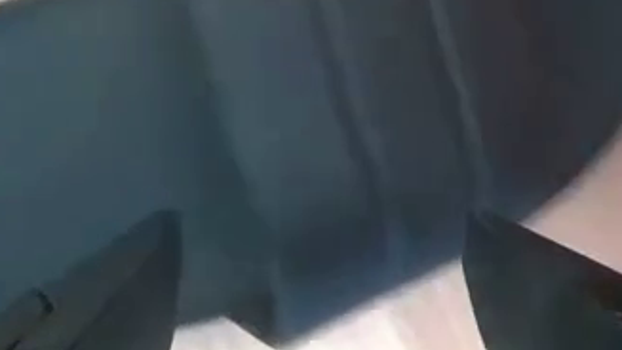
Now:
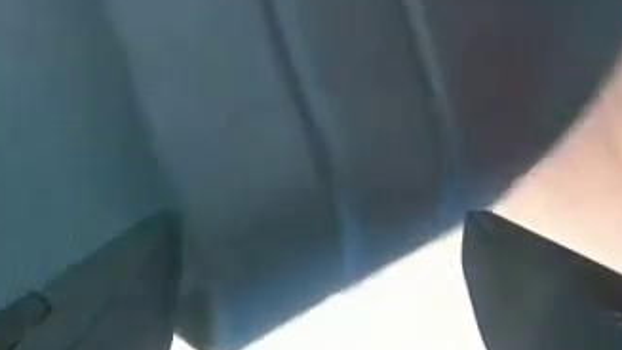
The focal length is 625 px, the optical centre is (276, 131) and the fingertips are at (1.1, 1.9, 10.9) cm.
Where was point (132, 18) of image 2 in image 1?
[222, 62]
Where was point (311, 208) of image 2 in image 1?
[359, 213]
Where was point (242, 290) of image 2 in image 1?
[301, 288]
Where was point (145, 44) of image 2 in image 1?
[232, 84]
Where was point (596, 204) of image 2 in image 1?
out of view
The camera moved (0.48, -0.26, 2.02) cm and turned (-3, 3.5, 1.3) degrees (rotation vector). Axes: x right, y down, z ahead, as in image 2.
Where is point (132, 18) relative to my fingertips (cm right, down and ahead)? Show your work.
Match in image 1: (222, 62)
Lens distortion: small
Corrected for the turn = (222, 62) rotated by (3, -3.5, -1.3) degrees = (181, 30)
Disparity in x = 181 - 132 = 49 px
Pixels from centre = 181 - 276 = -95 px
Depth = (focal length · move right - pixels from centre · move ahead) / disparity = (625 · 0.48 - (-95) · 2.02) / 49 = (300 - (-191.9)) / 49 = 491.9 / 49 = 10.0 cm
Right of the camera = (x - centre x) · depth / focal length = (132 - 276) · 10.0 / 625 = -2.3 cm
Down from the camera = (y - centre y) · depth / focal length = (18 - 131) · 10.0 / 625 = -1.8 cm
From the fingertips = (right, down, depth) - fingertips = (-2.3, -1.8, 10.0) - (1.1, 1.9, 10.9) = (-3.4, -3.7, -0.9) cm
Would closing now pinch that exact spot? no
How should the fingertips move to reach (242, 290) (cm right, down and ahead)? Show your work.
Match in image 1: (301, 288)
Lens distortion: small
Corrected for the turn = (301, 288) rotated by (3, -3.5, -1.3) degrees = (266, 253)
Disparity in y = 253 - 290 = -37 px
Pixels from centre = 253 - 131 = 122 px
Depth = (focal length · move down - pixels from centre · move ahead) / disparity = (625 · (-0.26) - 122 · 2.02) / (-37) = (-162.5 - 246.44) / (-37) = -408.94 / (-37) = 11.1 cm
Right of the camera = (x - centre x) · depth / focal length = (242 - 276) · 11.1 / 625 = -0.6 cm
Down from the camera = (y - centre y) · depth / focal length = (290 - 131) · 11.1 / 625 = 2.8 cm
From the fingertips = (right, down, depth) - fingertips = (-0.6, 2.8, 11.1) - (1.1, 1.9, 10.9) = (-1.7, 0.9, 0.2) cm
Would closing now pinch that exact spot? yes
